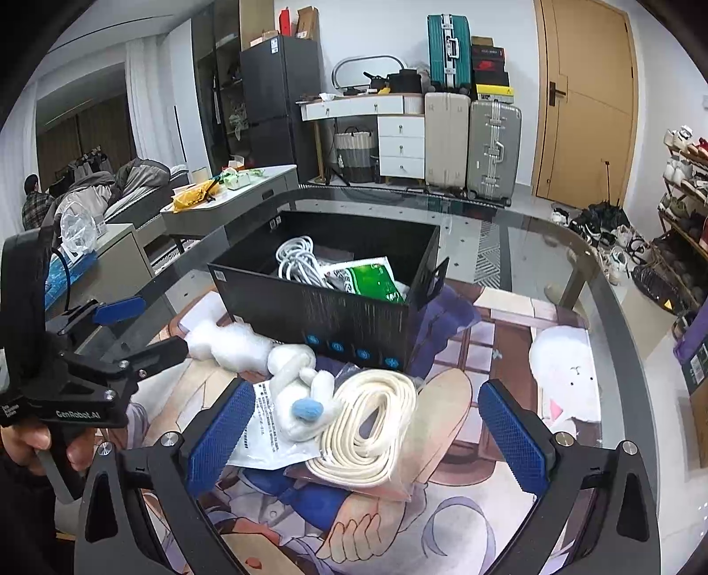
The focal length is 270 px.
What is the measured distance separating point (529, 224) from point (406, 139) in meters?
1.583

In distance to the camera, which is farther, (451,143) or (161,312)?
(451,143)

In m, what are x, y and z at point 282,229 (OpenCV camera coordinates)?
(-0.097, -0.087, 0.290)

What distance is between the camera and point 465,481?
139mm

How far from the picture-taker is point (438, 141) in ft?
5.150

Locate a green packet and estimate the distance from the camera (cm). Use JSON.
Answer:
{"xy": [367, 279], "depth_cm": 24.4}

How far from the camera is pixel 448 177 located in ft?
5.656

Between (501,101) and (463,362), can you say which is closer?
(463,362)

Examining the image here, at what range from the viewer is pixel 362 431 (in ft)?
0.517

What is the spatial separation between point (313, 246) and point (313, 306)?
0.436 ft

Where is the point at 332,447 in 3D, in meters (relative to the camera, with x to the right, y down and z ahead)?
(-0.021, 0.084, 0.145)

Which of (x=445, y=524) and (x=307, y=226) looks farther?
(x=307, y=226)

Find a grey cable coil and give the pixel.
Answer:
(301, 261)

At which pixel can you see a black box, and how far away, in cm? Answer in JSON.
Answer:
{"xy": [336, 305], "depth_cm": 17.6}

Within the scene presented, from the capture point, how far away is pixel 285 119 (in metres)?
1.783

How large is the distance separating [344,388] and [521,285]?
10.36 inches

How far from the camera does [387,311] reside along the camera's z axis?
163mm

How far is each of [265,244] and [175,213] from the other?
1161mm

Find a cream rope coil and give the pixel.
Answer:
(372, 425)

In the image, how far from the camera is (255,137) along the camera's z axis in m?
2.008

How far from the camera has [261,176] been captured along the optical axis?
116.1 centimetres
